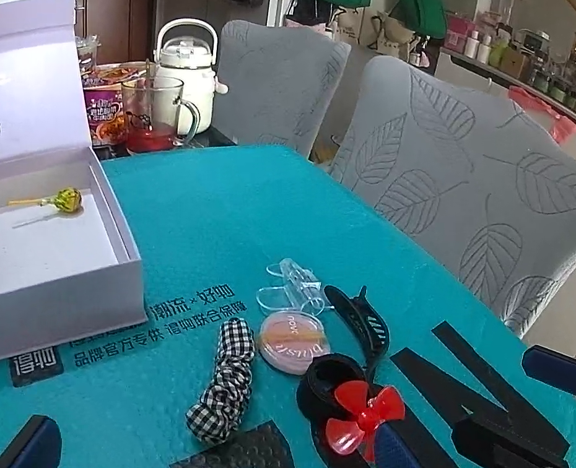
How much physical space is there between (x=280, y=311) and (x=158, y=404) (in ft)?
0.38

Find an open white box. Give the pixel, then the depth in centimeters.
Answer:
(2, 335), 19.0 centimeters

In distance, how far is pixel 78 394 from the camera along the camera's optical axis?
0.639 feet

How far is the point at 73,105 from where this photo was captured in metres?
0.37

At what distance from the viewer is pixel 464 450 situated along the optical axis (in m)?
0.13

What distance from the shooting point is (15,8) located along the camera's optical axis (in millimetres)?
341

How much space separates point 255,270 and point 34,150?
26.6 centimetres

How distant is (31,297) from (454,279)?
38.3 centimetres

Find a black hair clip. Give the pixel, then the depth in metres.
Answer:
(362,319), 0.286 metres

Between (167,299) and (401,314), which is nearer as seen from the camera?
(167,299)

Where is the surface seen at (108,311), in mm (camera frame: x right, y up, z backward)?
(-122, -50, -234)

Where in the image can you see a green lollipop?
(64, 199)

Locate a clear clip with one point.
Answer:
(290,285)

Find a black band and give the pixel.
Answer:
(316, 396)

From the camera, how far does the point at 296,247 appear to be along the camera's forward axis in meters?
0.37

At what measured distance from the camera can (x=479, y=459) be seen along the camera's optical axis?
11.9cm

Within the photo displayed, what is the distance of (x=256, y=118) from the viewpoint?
866mm

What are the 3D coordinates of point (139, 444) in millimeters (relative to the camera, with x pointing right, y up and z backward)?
(-82, -119, -179)

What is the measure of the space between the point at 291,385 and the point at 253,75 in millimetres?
829

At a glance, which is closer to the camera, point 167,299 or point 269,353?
point 269,353

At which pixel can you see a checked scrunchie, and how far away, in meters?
[225,385], 0.195 meters

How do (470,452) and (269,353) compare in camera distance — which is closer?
(470,452)

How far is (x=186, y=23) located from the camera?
1.777 ft
